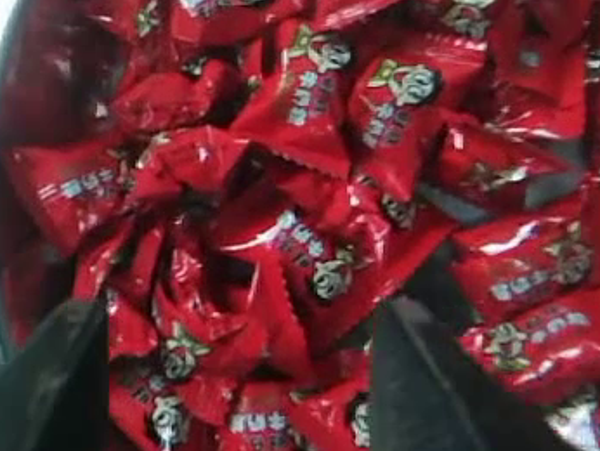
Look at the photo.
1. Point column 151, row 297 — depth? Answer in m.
0.204 m
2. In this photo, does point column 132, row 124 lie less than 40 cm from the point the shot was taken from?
yes
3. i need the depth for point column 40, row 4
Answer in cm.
20.3 cm
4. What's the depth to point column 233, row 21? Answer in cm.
20.5 cm
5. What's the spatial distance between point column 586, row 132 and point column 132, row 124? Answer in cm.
10.8 cm
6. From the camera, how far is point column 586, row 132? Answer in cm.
20.6 cm
